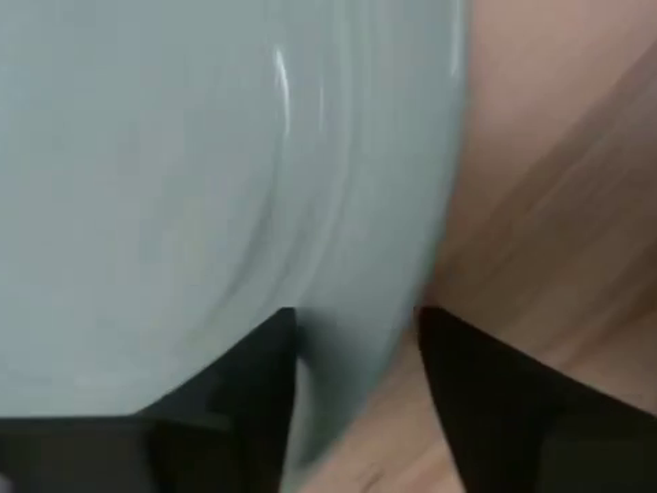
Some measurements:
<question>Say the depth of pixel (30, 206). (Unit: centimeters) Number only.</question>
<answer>12.7</answer>
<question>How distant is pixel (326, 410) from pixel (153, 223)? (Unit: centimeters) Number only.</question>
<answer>6.8</answer>
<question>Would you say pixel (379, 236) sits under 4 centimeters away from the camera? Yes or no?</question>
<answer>no</answer>
